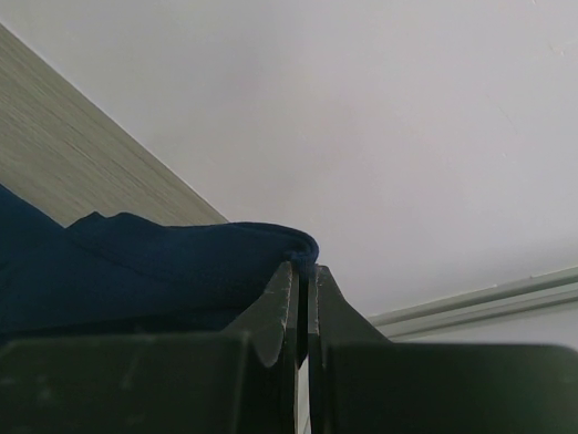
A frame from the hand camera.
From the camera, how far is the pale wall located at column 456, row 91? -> 13.7in
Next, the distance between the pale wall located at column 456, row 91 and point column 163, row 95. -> 11.0in
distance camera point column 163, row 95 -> 17.5in
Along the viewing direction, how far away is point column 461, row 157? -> 15.4in
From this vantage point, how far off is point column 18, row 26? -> 17.2in
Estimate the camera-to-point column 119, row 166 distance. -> 18.7in
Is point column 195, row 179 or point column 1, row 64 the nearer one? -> Point column 1, row 64
